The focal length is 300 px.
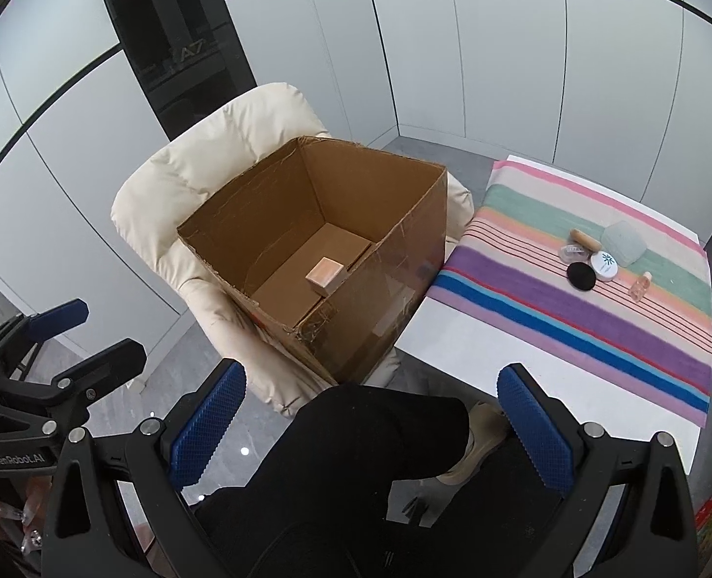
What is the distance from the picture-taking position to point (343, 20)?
3.070 ft

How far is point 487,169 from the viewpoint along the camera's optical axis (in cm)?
127.0

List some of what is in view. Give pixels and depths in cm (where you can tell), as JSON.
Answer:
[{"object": "clear small jar", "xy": [571, 250]}, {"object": "small bottle", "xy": [641, 285]}, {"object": "pale green rounded case", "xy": [624, 244], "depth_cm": 37.5}, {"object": "white round jar", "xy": [605, 264], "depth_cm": 37.7}, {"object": "black disc", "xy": [581, 276], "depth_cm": 39.0}, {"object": "striped towel", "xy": [589, 311], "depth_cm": 36.2}]

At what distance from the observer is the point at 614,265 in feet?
1.216

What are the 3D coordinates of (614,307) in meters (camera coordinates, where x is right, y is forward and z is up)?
(0.409, 0.350, -0.034)

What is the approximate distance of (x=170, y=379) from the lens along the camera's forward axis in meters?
1.017

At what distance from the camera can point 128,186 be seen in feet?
1.464

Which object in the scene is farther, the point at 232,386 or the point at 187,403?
the point at 232,386

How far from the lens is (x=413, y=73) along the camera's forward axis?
120.9 centimetres

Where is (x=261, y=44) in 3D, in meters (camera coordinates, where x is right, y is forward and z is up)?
(-0.354, 0.780, 0.866)

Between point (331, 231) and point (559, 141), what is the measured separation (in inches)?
43.97

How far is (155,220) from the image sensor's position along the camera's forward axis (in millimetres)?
473

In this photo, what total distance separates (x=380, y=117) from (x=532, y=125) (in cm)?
79.3

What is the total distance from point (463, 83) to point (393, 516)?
1648 mm

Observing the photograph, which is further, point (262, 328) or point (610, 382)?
point (262, 328)

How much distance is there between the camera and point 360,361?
385 millimetres

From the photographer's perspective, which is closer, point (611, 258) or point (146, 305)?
point (611, 258)

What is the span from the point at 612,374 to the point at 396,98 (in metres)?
1.613
